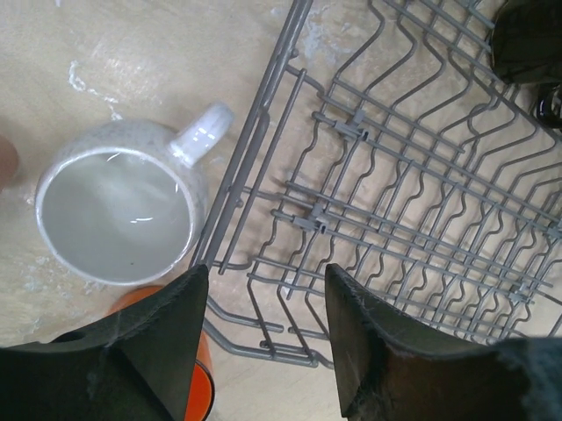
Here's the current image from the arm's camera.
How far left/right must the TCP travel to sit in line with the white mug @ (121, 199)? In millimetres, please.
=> My estimate is 114 mm left.
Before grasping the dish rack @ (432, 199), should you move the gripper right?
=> Yes
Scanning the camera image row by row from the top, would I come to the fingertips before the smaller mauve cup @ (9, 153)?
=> No.
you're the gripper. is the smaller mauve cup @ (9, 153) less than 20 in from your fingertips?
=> Yes
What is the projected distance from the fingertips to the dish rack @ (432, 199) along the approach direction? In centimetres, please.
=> 15.1 cm forward.
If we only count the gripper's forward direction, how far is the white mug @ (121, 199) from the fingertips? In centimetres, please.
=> 10.0 cm more.
